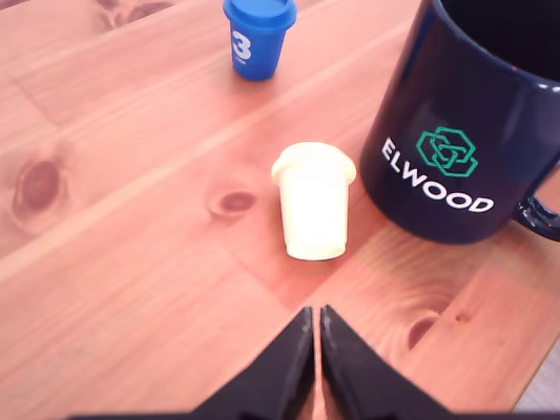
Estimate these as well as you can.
Prompt: Depth estimate for point 450,32, please.
Response: 153 mm

Prompt: Work out how far point 283,69 is from the camera's viewpoint.
Response: 274 mm

Prompt: Which is nearer in depth, point 553,321 or point 462,114?
Response: Point 462,114

Prompt: how far is it point 193,119 to point 283,69
Response: 64 mm

Prompt: I want the one farther from the camera, point 338,134 or point 472,62.
Response: Point 338,134

Prompt: Tell me how far into the scene point 193,119 sits, measured from the camera.
Response: 245 mm

Prompt: I'd like to know the distance between point 450,32 and point 338,134.
Response: 103 mm

Prompt: how far between point 472,62 and point 462,114
Response: 20 mm

